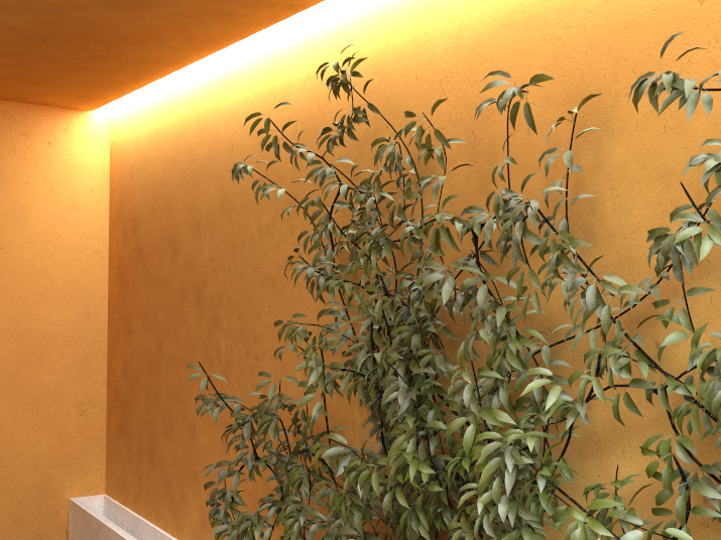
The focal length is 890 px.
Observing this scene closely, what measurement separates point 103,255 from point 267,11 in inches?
111

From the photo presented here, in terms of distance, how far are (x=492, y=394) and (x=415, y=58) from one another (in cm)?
132

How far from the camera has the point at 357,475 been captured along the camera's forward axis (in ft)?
8.62

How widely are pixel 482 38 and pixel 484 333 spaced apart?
1.26 metres

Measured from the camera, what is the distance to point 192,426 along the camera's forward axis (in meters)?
4.86

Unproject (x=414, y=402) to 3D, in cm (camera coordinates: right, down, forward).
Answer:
(17, 42, 279)

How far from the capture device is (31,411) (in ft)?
18.8

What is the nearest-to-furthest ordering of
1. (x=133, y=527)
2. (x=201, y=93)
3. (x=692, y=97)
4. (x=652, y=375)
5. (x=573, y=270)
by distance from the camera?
(x=692, y=97), (x=573, y=270), (x=652, y=375), (x=201, y=93), (x=133, y=527)

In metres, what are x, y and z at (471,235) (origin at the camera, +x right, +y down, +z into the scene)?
(0.37, -0.12, 3.03)

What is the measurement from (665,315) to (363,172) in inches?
63.6

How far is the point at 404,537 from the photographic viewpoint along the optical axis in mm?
3018

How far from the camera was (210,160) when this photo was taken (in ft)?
15.5

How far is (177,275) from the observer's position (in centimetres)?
506

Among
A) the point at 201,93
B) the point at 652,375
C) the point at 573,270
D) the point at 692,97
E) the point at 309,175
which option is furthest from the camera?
the point at 201,93

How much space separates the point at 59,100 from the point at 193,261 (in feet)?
5.25

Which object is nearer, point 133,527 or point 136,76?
point 136,76

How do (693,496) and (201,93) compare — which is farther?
(201,93)

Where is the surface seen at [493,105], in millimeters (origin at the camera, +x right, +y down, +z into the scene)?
(433, -537, 2962)

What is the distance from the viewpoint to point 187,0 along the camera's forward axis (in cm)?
361

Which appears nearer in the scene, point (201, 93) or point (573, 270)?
point (573, 270)

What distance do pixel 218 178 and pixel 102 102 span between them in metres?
1.49

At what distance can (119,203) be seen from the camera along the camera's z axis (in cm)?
588

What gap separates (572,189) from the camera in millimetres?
2674
